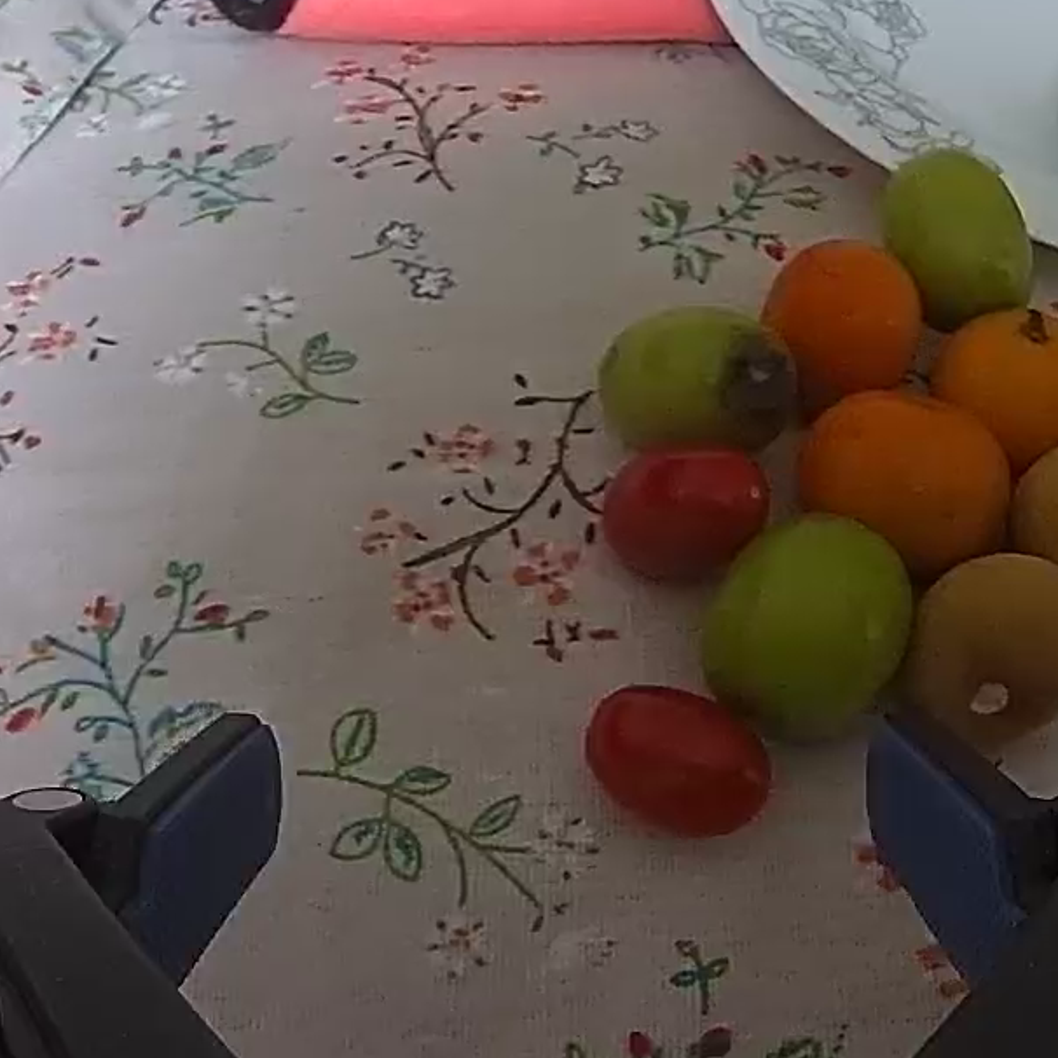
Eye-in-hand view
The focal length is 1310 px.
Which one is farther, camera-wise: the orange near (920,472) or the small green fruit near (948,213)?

The small green fruit

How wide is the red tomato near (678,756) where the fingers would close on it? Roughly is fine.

3 cm

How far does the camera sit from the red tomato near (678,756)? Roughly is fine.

18 cm

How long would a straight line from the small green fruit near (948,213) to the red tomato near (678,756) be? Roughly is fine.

11 cm

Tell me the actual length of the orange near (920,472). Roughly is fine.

4 cm

